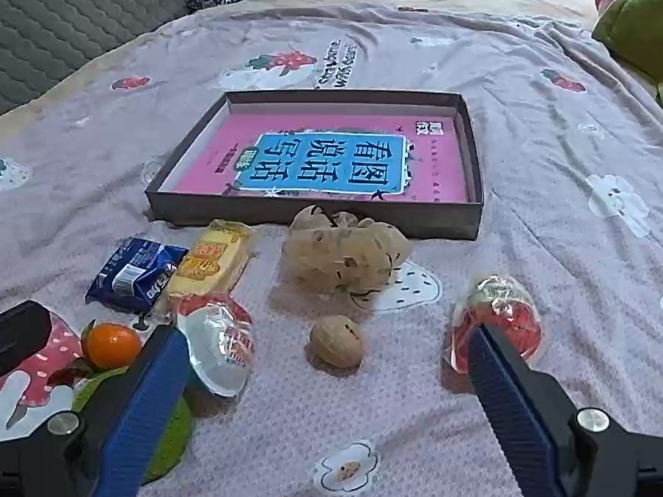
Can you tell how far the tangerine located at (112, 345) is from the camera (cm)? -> 25.8 centimetres
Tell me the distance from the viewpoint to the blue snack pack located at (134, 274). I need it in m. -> 0.321 metres
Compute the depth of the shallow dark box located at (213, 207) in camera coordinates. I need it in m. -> 0.391 metres
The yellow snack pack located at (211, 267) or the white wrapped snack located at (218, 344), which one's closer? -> the white wrapped snack
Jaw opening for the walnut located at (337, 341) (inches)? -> 1.3 inches
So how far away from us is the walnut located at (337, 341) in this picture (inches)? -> 10.0 inches
